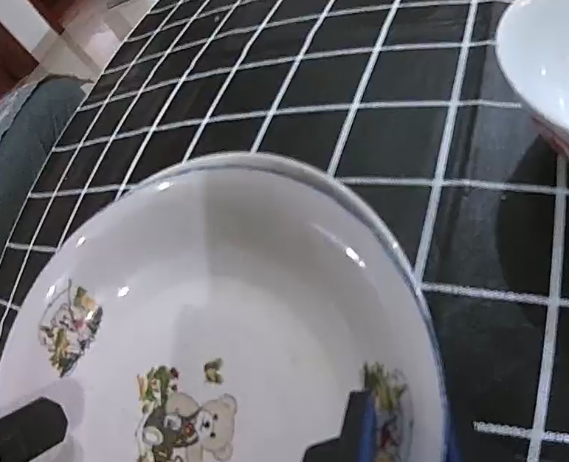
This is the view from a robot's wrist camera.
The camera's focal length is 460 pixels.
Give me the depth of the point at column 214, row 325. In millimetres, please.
162 millimetres
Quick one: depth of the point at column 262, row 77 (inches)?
10.9 inches
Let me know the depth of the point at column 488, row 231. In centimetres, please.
15.7 centimetres
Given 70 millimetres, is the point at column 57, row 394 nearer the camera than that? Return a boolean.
false
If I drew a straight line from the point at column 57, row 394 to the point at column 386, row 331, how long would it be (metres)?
0.144 metres
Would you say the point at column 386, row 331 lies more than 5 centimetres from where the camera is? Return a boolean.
true
